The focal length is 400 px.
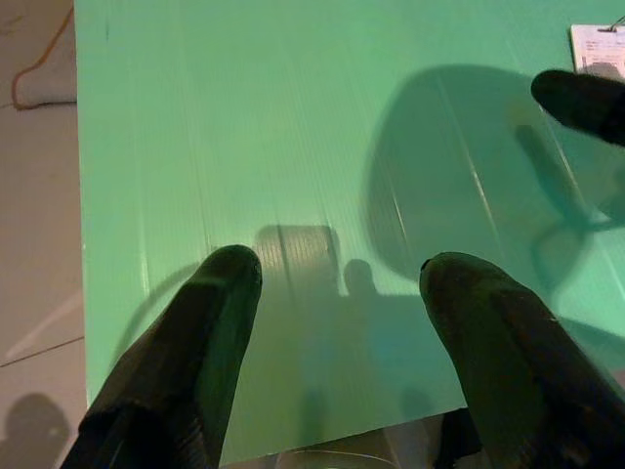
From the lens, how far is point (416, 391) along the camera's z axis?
0.233 metres

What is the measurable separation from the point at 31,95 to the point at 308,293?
0.935 meters

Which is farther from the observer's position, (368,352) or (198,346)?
(368,352)

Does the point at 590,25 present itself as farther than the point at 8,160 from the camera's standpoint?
No

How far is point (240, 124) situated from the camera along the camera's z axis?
28.0 centimetres

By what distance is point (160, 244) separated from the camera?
25.7 centimetres

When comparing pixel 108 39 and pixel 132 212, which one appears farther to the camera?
pixel 108 39

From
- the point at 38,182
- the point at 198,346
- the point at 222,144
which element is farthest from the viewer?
the point at 38,182

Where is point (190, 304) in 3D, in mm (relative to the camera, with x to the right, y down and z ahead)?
(-23, 13, 72)

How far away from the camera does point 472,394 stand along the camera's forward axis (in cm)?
8.0

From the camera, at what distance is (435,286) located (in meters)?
0.097

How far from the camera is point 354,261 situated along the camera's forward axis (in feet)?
0.832

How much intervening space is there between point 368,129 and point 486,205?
0.096 m

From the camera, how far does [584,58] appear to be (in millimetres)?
296

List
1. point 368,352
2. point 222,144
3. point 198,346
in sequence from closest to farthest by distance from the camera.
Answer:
point 198,346 < point 368,352 < point 222,144

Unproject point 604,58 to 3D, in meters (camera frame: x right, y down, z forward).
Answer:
(0.218, -0.134, 0.296)

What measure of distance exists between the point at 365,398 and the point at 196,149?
0.197 meters

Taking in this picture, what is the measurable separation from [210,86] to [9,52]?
90.7 centimetres

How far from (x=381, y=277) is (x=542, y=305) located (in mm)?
180

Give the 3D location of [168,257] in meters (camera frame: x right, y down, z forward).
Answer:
(-0.095, 0.014, 0.255)

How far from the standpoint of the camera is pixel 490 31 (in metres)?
0.305

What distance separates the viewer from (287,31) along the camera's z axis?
30.3 centimetres

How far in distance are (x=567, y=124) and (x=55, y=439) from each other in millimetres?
893
